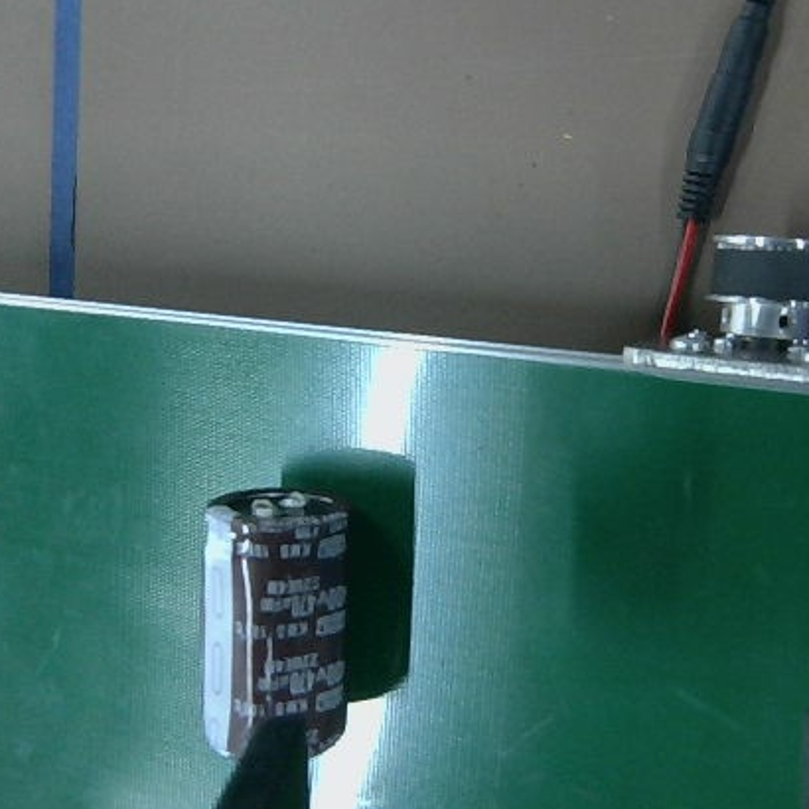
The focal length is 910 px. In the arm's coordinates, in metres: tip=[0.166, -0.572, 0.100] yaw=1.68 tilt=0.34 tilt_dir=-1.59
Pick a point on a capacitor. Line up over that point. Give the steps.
Capacitor: at (273, 632)
Spot straight below the gripper: (589, 681)
Gap right in the image ≈ -0.062 m
Gap up in the image ≈ 0.011 m
Image right, in the arm's axes = (cos(yaw), sin(yaw)) = (cos(1.68), sin(1.68)) = (-0.109, 0.994)
Image up, in the arm's axes = (-sin(yaw), cos(yaw)) = (-0.994, -0.109)
Move = gap right × image right + gap up × image up = -0.062 × (-0.109, 0.994) + 0.011 × (-0.994, -0.109) = (-0.004, -0.063) m
New position = tip + move = (0.166, -0.572) + (-0.004, -0.063) = (0.162, -0.635) m
Distance to move = √((-0.004)² + (-0.063)²) = 0.063 m
Lined up before the move (within 0.02 m)? 0.063 ≥ 0.02, so no
